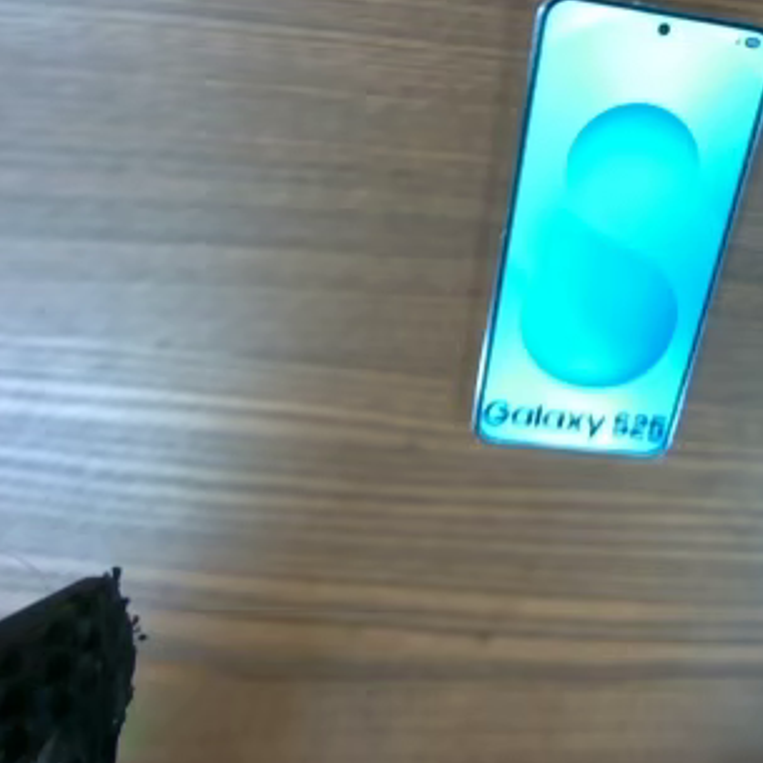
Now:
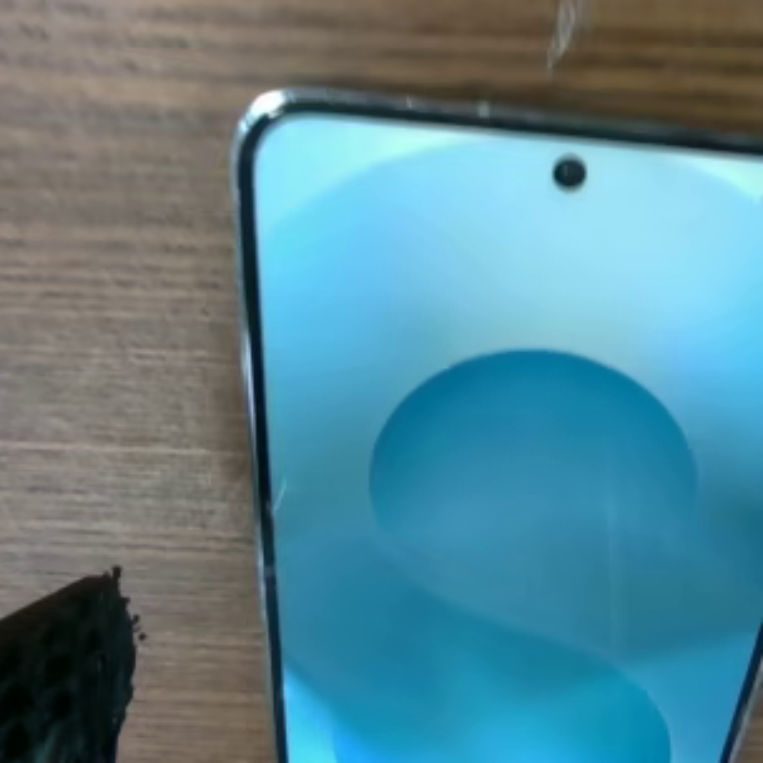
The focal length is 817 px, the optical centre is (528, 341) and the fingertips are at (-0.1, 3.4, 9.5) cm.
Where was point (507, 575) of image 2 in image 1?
[615, 220]
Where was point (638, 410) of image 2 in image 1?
[677, 133]
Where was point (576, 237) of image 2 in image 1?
[664, 57]
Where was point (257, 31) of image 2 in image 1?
out of view
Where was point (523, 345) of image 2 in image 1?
[639, 100]
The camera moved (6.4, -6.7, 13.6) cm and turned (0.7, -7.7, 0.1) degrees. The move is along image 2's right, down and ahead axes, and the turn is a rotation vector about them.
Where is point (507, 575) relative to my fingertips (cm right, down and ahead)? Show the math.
In image 1: (615, 220)
Lens distortion: small
With the camera's turn undone = (615, 220) rotated by (-0.7, 7.7, -0.1) degrees = (728, 227)
Disparity in y = 227 − 575 = -348 px
Pixels from centre = 227 − 341 = -114 px
Depth = (focal length × move down − pixels from centre × move ahead) ÷ disparity = (817 × (-6.7) − (-114) × 13.6) ÷ (-348) = (-5473.9 − (-1550.4)) ÷ (-348) = -3923.5 ÷ (-348) = 11.3 cm
Right of the camera = (x − centre x) × depth ÷ focal length = (507 − 528) × 11.3 ÷ 817 = -0.3 cm
Down from the camera = (y − centre y) × depth ÷ focal length = (575 − 341) × 11.3 ÷ 817 = 3.2 cm
Offset = (right, down, depth) − fingertips = (-0.3, 3.2, 11.3) − (-0.1, 3.4, 9.5) = (-0.2, -0.2, 1.8) cm
If I closed now, would that point be between the fingertips? no
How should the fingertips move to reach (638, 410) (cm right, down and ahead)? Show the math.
In image 1: (677, 133)
Lens distortion: small
With the camera's turn undone = (677, 133) rotated by (-0.7, 7.7, -0.1) degrees = (793, 136)
Disparity in y = 136 − 410 = -274 px
Pixels from centre = 136 − 341 = -205 px
Depth = (focal length × move down − pixels from centre × move ahead) ÷ disparity = (817 × (-6.7) − (-205) × 13.6) ÷ (-274) = (-5473.9 − (-2788)) ÷ (-274) = -2685.9 ÷ (-274) = 9.8 cm
Right of the camera = (x − centre x) × depth ÷ focal length = (638 − 528) × 9.8 ÷ 817 = 1.3 cm
Down from the camera = (y − centre y) × depth ÷ focal length = (410 − 341) × 9.8 ÷ 817 = 0.8 cm
Offset = (right, down, depth) − fingertips = (1.3, 0.8, 9.8) − (-0.1, 3.4, 9.5) = (1.4, -2.6, 0.3) cm
If I closed now, would that point be between the fingertips? no
